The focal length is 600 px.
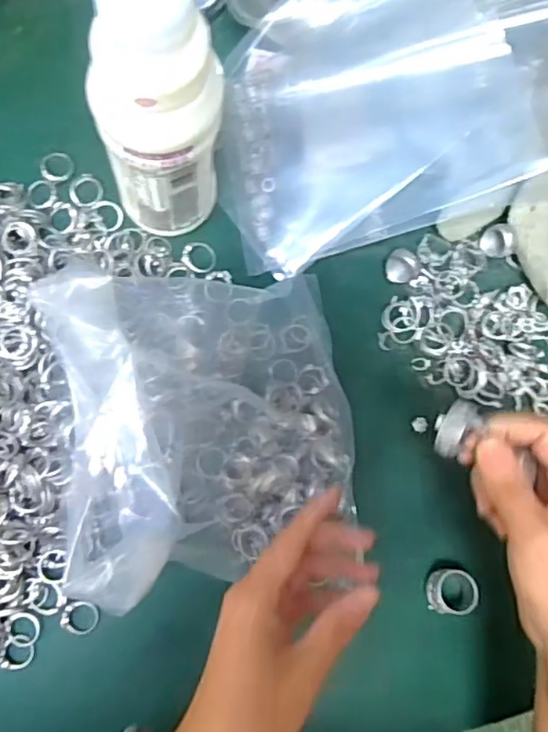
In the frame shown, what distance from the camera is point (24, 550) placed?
0.352 m

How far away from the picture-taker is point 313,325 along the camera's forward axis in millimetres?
416

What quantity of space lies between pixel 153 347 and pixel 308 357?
107 mm

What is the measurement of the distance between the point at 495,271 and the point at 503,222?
34 mm

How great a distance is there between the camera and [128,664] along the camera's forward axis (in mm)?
379

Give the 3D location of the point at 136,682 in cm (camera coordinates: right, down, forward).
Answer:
(-9.1, 20.6, 37.9)

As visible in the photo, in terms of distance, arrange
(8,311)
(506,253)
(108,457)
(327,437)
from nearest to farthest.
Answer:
(108,457) → (8,311) → (327,437) → (506,253)

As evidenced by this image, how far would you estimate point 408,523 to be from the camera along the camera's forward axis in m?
0.417

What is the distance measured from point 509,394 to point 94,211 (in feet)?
1.037

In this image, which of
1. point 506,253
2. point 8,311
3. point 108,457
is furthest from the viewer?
point 506,253

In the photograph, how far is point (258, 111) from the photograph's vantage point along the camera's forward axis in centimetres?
43.1

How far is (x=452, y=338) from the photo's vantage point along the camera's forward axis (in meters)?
0.431

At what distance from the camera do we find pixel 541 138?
1.335 feet

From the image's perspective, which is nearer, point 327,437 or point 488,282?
point 327,437

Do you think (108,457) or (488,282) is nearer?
(108,457)

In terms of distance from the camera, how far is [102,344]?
278mm

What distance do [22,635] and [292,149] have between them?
1.223 ft

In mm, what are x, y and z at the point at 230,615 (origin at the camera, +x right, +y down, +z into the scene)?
(-22, 120, 285)

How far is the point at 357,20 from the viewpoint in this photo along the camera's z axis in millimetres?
409

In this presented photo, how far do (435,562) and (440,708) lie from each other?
90 millimetres

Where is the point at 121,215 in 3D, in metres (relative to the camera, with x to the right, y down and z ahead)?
(-0.109, -0.105, 0.417)

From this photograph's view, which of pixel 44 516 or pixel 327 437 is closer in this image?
pixel 44 516

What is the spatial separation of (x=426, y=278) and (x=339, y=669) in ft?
0.890
